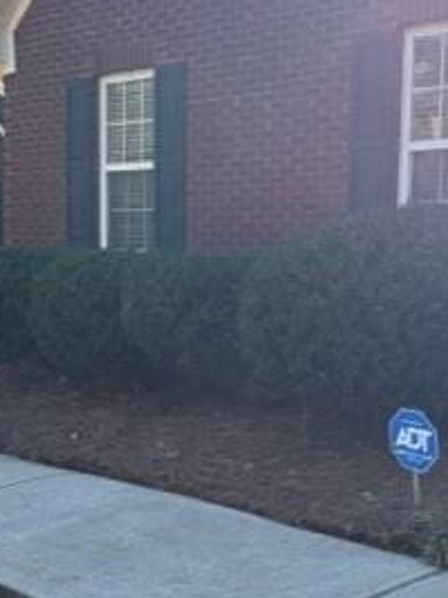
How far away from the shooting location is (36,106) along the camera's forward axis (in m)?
11.8

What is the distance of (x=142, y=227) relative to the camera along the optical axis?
10775 millimetres

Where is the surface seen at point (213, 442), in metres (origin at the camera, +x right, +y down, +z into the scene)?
(-0.06, 0.89, 6.74)

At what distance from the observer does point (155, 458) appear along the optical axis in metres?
6.46

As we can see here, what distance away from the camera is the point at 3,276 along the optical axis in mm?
9019

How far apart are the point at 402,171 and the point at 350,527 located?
409cm

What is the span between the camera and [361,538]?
490 cm

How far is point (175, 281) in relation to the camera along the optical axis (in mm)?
7480

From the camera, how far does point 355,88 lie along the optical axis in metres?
8.77

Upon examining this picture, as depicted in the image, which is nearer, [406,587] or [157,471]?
[406,587]

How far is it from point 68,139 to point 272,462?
6.04 meters

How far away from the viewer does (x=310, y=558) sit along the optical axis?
4.68 m

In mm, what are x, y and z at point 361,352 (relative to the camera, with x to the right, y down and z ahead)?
(776, 304, 6155)

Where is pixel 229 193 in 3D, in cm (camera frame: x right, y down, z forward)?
(5, -92, 978)

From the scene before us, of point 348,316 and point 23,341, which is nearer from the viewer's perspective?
point 348,316

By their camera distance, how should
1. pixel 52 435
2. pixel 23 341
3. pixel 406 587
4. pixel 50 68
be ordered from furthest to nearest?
1. pixel 50 68
2. pixel 23 341
3. pixel 52 435
4. pixel 406 587

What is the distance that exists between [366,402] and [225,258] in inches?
64.4

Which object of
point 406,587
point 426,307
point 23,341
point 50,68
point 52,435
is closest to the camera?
point 406,587

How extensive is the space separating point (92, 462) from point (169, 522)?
129cm

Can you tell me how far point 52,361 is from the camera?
851 centimetres

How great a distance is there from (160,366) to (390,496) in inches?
121

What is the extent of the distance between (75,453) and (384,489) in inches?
81.4

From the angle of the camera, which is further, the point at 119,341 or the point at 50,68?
the point at 50,68
